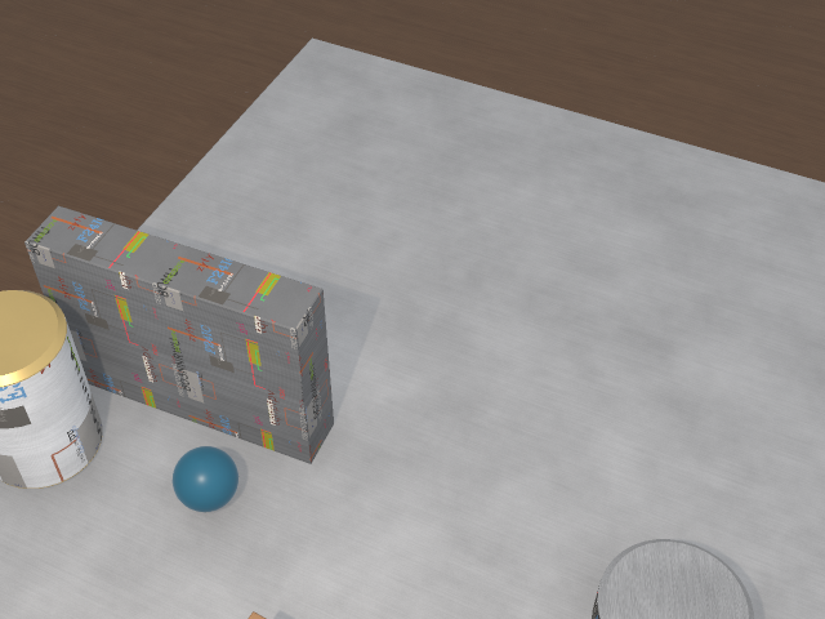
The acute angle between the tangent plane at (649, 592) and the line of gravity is 90°.
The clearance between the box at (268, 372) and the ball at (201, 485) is 2.6 cm.
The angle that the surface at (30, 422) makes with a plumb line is 0°.
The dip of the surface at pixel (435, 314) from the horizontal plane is 0°.
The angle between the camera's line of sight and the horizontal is 48°.
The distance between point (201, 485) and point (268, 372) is 7.9 cm.
